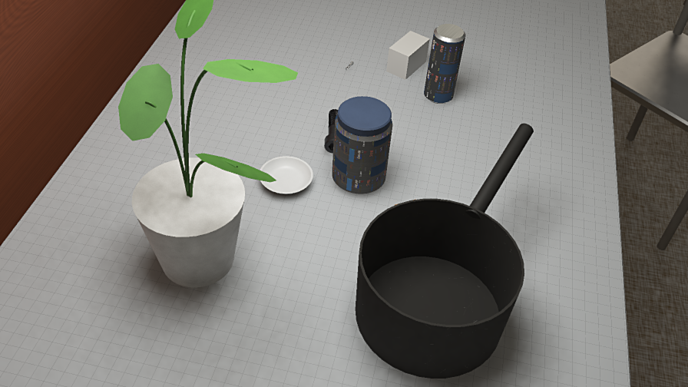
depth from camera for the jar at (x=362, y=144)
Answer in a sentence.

In camera coordinates, the jar at (x=362, y=144) has a depth of 40.1 inches.

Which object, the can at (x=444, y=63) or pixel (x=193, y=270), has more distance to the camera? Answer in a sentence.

Between the can at (x=444, y=63) and pixel (x=193, y=270), the object deeper in the scene is the can at (x=444, y=63).

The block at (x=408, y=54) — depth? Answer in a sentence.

From where the picture was taken, the block at (x=408, y=54) is about 50.3 inches away.

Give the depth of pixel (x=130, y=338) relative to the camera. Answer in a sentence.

The estimated depth of pixel (x=130, y=338) from the camera is 35.3 inches.

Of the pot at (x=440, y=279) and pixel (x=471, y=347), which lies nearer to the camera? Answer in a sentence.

Weighing the pot at (x=440, y=279) against pixel (x=471, y=347) for camera distance, the nearer is pixel (x=471, y=347).

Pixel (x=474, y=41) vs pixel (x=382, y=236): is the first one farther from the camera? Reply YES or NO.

YES

